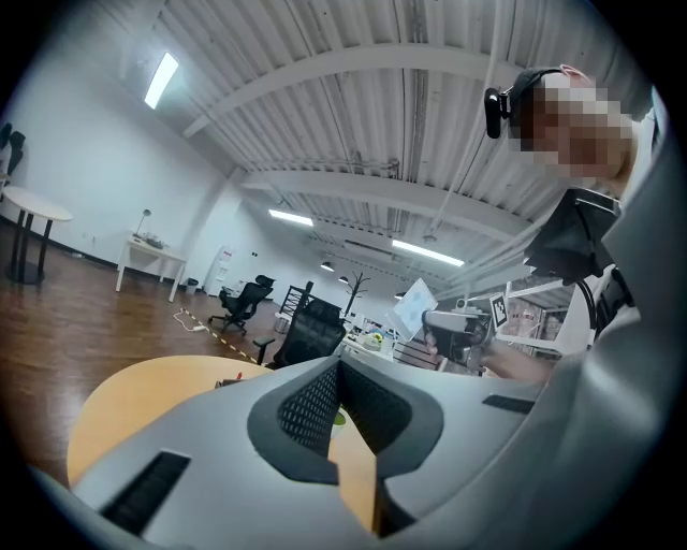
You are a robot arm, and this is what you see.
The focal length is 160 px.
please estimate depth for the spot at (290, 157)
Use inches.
I'd say 94.2 inches.

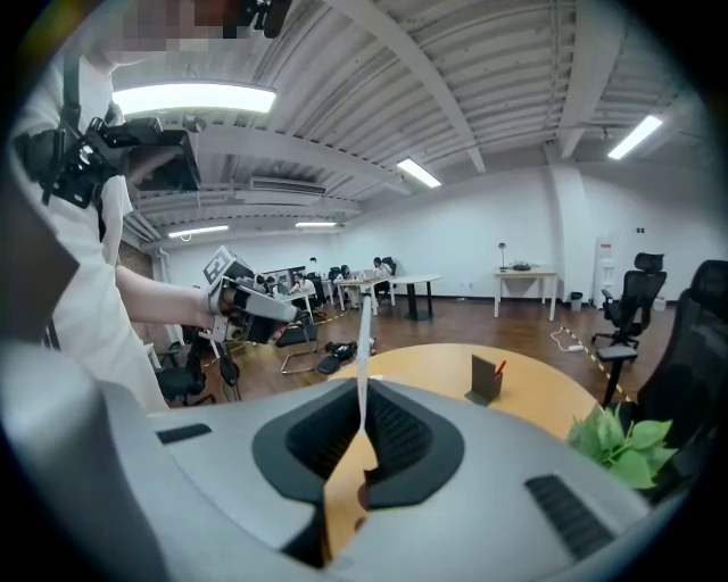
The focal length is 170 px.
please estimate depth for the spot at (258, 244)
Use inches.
I'd say 188.7 inches.

